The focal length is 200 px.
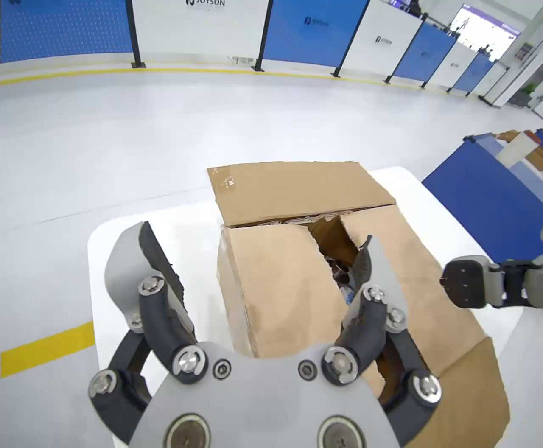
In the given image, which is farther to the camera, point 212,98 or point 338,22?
point 338,22

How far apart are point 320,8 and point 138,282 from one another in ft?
12.057

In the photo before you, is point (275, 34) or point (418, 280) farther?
point (275, 34)

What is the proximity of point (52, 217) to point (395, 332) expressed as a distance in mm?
1495

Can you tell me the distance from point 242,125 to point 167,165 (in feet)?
2.704

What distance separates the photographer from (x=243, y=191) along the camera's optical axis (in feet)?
0.934

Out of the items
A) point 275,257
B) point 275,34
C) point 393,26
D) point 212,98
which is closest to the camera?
point 275,257

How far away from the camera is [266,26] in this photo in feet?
7.437

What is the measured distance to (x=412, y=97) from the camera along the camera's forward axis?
3753 millimetres

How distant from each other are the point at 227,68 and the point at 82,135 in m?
1.940

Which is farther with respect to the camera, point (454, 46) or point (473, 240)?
point (454, 46)

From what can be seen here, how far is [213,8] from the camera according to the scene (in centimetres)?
190.5

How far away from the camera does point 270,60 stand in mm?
2656

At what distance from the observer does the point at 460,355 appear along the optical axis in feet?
0.723

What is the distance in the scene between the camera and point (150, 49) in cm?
194.8

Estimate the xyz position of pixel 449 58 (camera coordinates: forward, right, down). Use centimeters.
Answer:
(377.8, 389.7, -354.6)

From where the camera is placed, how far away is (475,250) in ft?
1.966

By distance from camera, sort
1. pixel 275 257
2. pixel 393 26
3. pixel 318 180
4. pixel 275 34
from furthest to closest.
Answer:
pixel 393 26 > pixel 275 34 > pixel 318 180 > pixel 275 257

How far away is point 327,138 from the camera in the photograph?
205.3 centimetres

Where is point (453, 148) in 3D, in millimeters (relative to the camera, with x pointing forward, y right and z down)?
(2872, 2861, -1203)

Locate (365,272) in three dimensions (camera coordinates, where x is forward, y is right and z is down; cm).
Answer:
(10.1, 5.1, 2.2)

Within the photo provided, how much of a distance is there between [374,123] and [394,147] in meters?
0.489

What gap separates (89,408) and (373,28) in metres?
4.968
